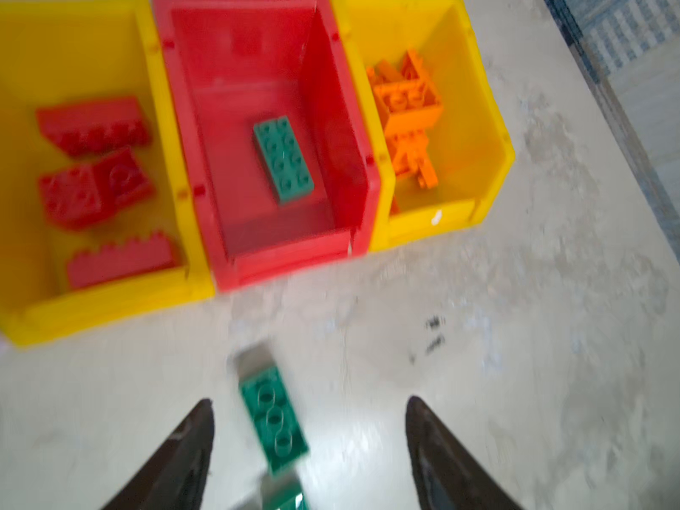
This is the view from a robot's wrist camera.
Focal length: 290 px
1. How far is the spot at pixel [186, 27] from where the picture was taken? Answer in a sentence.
Looking through the camera, the spot at pixel [186, 27] is about 7.1 inches away.
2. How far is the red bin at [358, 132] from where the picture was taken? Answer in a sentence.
Looking through the camera, the red bin at [358, 132] is about 7.7 inches away.
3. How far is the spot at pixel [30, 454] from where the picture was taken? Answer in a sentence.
Looking through the camera, the spot at pixel [30, 454] is about 6.8 inches away.
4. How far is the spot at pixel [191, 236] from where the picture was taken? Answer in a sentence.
Looking through the camera, the spot at pixel [191, 236] is about 6.2 inches away.
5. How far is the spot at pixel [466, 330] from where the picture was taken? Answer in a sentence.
Looking through the camera, the spot at pixel [466, 330] is about 11.8 inches away.
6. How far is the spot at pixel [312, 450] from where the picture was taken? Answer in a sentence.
Looking through the camera, the spot at pixel [312, 450] is about 9.3 inches away.
